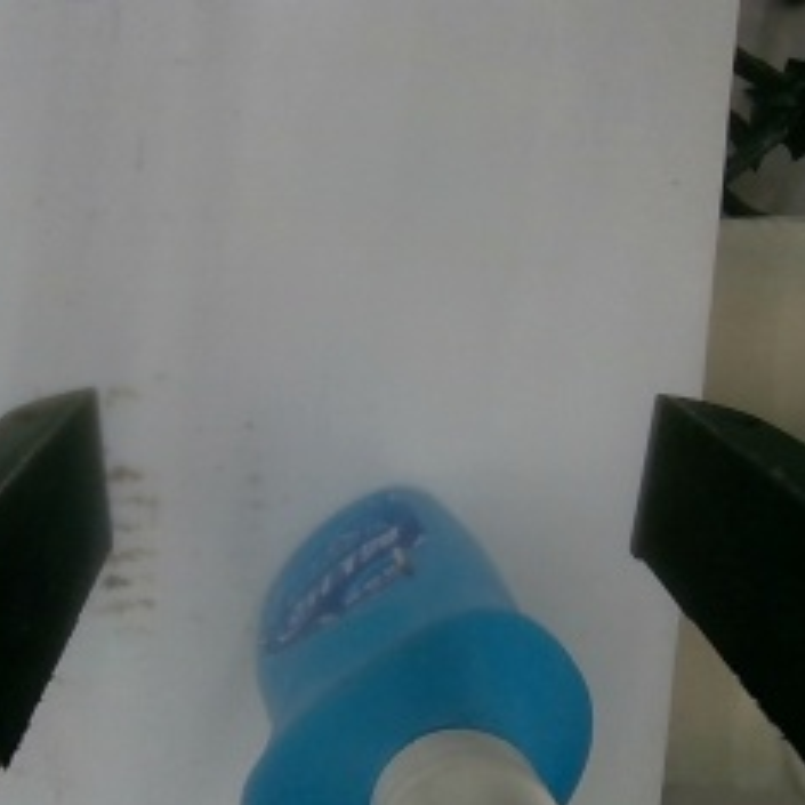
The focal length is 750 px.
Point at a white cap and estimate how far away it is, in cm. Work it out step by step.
Position in the image: (457, 779)
Endpoints: (381, 775), (536, 775)
Apparent span = 536 - 381 = 155 px
Physical span ≈ 2.7 cm
Distance from the camera = focal length × physical span / apparent span = 750 × 2.7 / 155 = 13.1 cm
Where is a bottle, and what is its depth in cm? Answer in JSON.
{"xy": [426, 697], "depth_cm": 14.6}
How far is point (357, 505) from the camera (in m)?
0.306
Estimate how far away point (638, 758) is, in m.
0.318
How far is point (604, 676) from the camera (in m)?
0.315
